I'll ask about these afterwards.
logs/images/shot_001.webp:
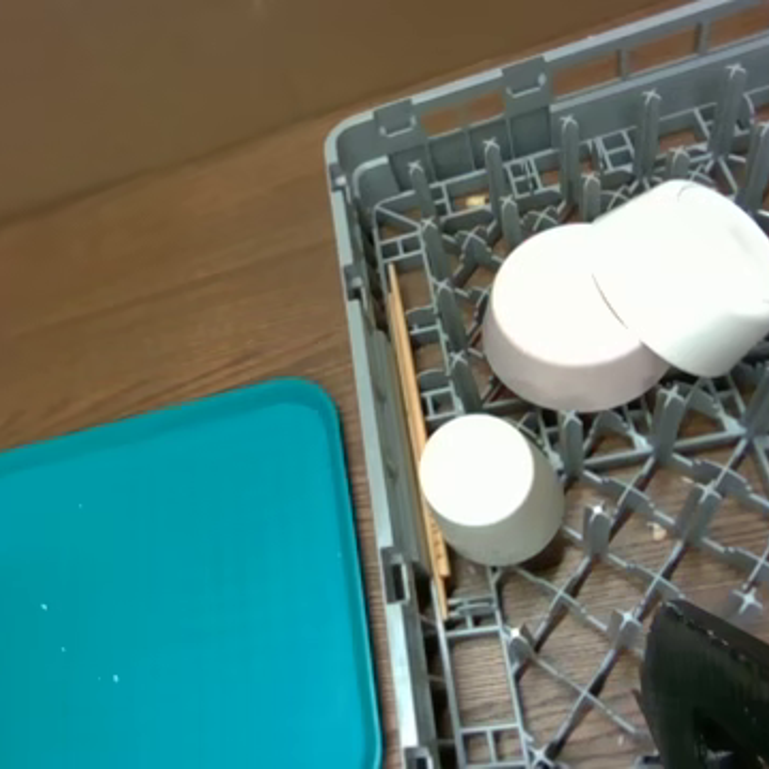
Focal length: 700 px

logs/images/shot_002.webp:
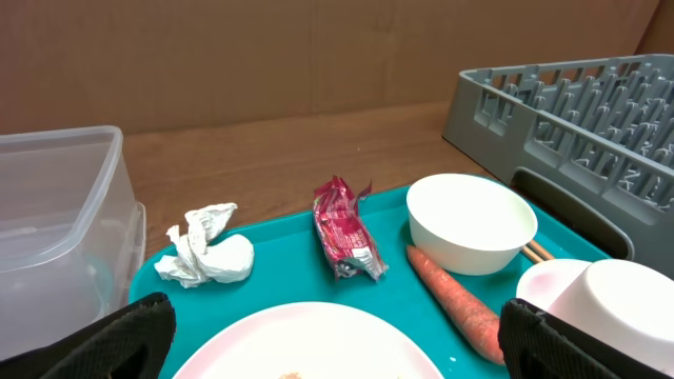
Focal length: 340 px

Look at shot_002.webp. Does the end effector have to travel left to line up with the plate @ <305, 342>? yes
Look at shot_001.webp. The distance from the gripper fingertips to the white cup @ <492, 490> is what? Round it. about 0.26 metres
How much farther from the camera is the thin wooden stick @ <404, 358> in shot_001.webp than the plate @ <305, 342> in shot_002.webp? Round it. 0.25 metres
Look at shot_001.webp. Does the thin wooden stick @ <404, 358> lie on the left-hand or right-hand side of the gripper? right
